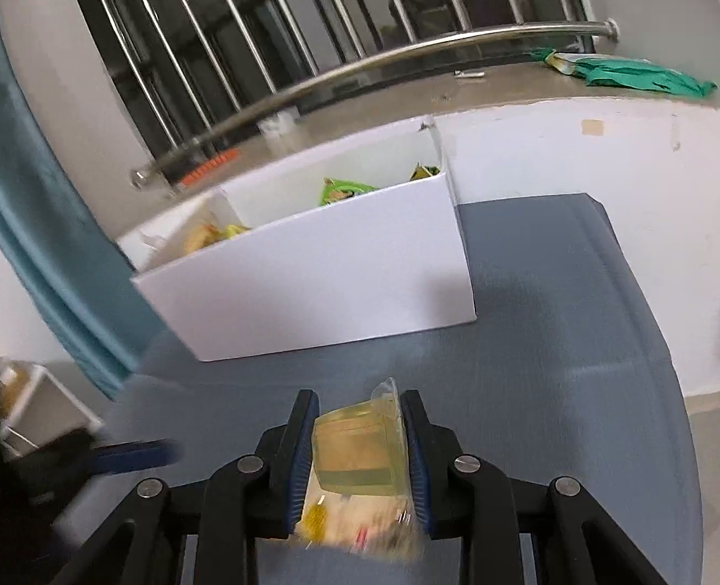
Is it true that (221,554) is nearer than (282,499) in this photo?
Yes

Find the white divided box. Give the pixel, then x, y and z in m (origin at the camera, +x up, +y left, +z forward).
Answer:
(318, 275), at (0.012, 0.029, 0.231)

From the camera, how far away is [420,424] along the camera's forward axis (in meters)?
0.092

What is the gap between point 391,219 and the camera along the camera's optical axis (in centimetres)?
19.6

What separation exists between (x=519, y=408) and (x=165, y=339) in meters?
0.427

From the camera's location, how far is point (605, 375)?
0.169m

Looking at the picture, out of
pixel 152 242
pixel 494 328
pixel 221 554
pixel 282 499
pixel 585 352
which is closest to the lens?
pixel 221 554

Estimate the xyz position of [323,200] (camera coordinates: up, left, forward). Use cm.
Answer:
(8.9, 3.5, 31.9)

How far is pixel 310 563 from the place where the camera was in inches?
5.67

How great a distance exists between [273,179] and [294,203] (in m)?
0.042

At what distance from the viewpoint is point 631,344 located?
175 mm

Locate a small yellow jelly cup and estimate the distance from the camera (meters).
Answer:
(356, 456), 0.101 meters

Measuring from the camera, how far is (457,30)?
573mm

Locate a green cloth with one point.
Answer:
(636, 72)

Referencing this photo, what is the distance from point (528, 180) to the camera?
352 mm

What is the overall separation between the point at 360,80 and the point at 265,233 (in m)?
0.792

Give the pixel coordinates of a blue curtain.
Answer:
(5, 182)

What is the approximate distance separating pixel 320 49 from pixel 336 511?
0.924m

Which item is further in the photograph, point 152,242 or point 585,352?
point 152,242

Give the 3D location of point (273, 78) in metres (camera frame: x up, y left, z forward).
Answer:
(0.570, 0.224, 0.739)

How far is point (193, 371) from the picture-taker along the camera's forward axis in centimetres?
32.3
